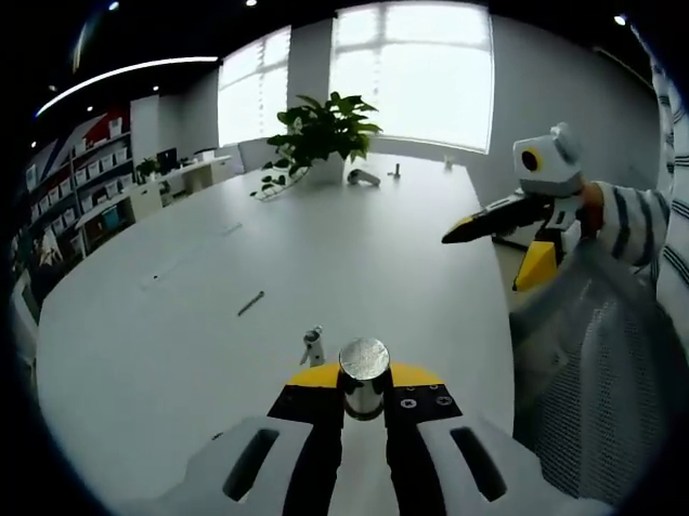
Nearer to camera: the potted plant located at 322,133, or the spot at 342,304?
spot at 342,304

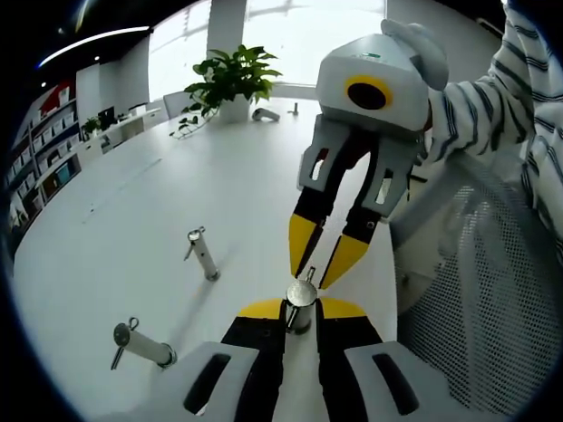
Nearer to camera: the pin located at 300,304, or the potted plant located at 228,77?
pin

